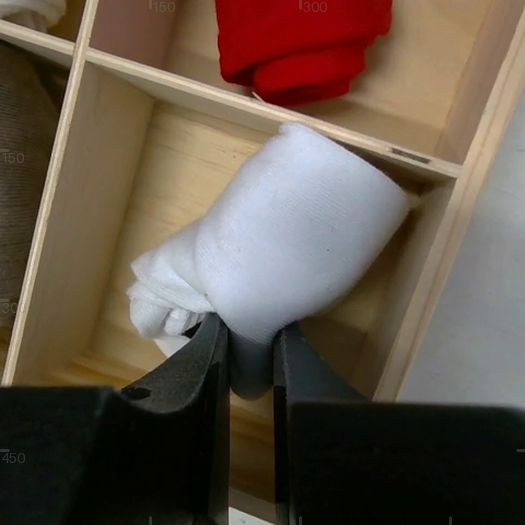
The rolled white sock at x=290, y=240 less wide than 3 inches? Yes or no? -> yes
